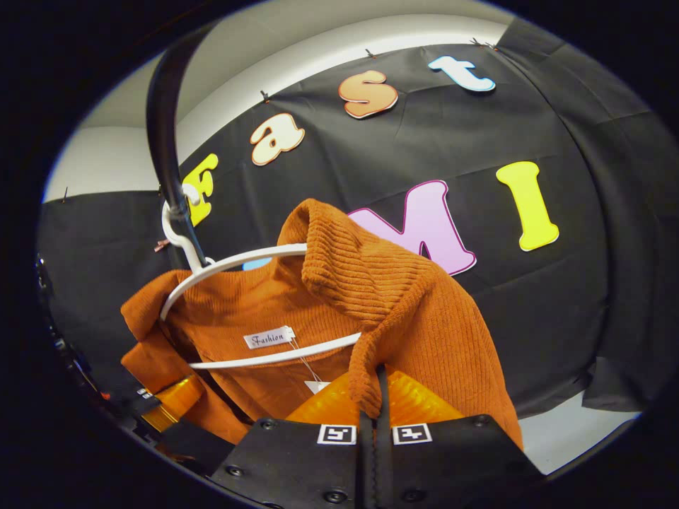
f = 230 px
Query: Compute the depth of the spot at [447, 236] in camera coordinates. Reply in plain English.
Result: The camera sees the spot at [447, 236] at a depth of 57.9 cm.
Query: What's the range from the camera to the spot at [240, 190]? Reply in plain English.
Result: The estimated depth of the spot at [240, 190] from the camera is 81.3 cm.
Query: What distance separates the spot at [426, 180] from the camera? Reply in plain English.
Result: The spot at [426, 180] is at a depth of 59.2 cm.
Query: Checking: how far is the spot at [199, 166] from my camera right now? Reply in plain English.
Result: The spot at [199, 166] appears at a camera distance of 87.4 cm.
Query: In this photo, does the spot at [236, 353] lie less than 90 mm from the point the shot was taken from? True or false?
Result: False.
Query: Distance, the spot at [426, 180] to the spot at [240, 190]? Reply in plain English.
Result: As the crow flies, the spot at [426, 180] to the spot at [240, 190] is 68.0 cm.
